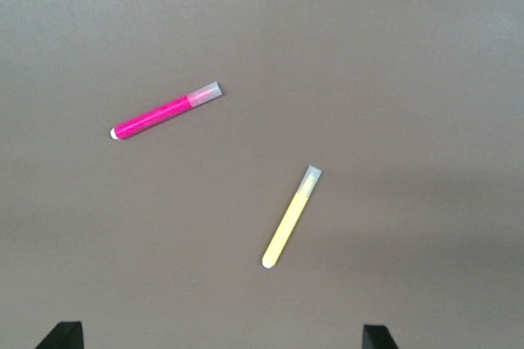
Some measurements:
Question: If I put my fingers on the left side of the slim magenta-pink marker pen located at (x=178, y=106), from the camera's view, are they between the slim magenta-pink marker pen located at (x=178, y=106) and the yellow pen located at (x=296, y=208)?
Answer: No.

Question: In which direction, leftward or rightward from the camera, would a sideways sweep of the yellow pen located at (x=296, y=208) bring it into contact with the slim magenta-pink marker pen located at (x=178, y=106)?
Answer: Leftward.

Question: In OpenGL-style texture coordinates with v = 0 at the bottom of the image, which has the greater v, the yellow pen located at (x=296, y=208) or the slim magenta-pink marker pen located at (x=178, y=106)?
Answer: The slim magenta-pink marker pen.

Question: If your eyes travel down the frame, which of the yellow pen located at (x=296, y=208) or the slim magenta-pink marker pen located at (x=178, y=106) is the final one they meet?
Answer: The yellow pen.

